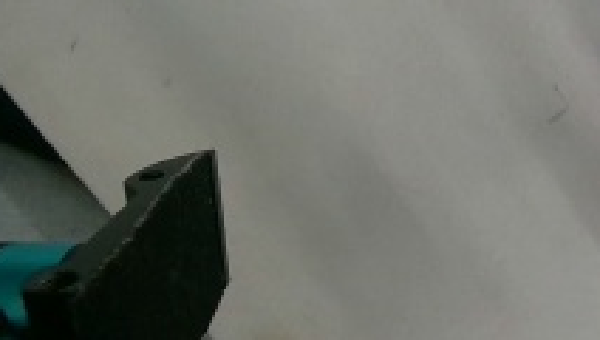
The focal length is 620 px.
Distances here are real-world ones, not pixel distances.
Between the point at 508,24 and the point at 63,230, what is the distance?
188mm

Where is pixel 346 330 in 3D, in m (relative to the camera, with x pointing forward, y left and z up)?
(0.147, -0.012, -0.038)

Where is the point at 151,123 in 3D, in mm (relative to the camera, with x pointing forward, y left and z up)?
(142, 32, 10)

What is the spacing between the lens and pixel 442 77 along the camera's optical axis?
0.13 meters

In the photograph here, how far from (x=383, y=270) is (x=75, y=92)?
0.08 metres

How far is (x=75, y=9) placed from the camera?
0.454ft

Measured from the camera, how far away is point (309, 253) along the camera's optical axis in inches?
5.67

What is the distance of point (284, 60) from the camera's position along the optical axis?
13.5cm

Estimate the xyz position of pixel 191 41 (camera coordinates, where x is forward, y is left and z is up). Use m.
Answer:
(0.137, 0.023, 0.028)

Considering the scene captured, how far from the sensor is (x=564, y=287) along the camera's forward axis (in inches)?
5.43

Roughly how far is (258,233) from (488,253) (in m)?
0.05

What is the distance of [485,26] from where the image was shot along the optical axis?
0.13 metres

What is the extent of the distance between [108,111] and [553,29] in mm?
98

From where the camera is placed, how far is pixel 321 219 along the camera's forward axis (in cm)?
14.2

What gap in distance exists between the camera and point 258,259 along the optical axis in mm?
146

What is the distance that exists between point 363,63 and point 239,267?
0.06 m

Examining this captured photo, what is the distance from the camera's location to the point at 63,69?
0.464 feet

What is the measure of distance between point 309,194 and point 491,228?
0.04 meters
